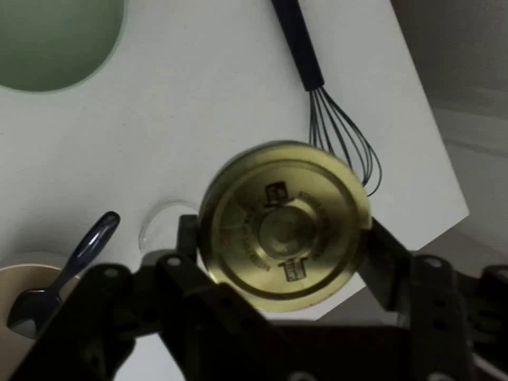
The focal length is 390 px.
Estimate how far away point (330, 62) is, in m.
0.432
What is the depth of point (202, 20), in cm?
38.8
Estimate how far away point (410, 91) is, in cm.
46.5
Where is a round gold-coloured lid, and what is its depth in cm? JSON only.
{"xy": [285, 215], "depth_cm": 14.6}
